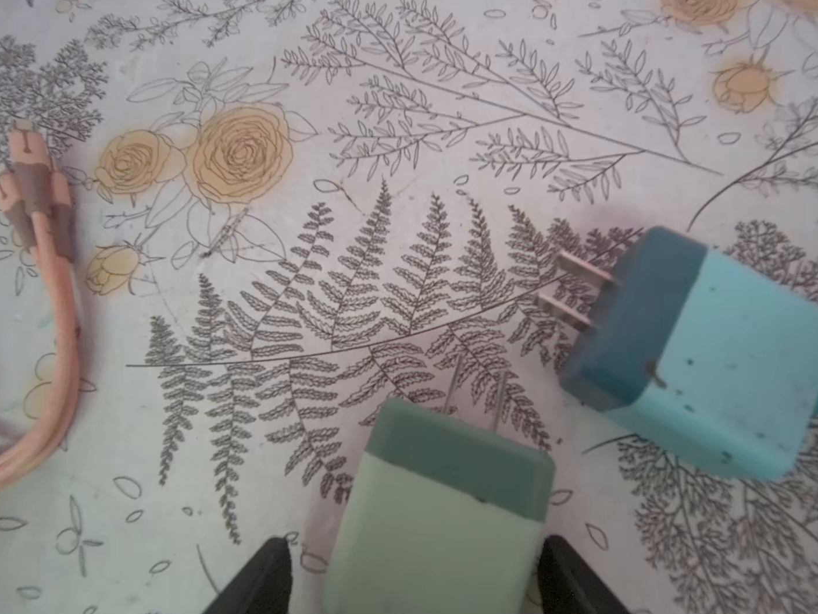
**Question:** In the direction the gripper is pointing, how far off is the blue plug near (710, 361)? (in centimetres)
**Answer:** 1.1 cm

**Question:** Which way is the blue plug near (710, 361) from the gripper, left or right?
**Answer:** right

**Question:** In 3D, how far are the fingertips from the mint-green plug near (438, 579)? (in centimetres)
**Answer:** 1.7 cm

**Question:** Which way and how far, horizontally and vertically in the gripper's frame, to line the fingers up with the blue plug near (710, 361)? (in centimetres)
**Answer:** 6.5 cm to the right / 4.6 cm up

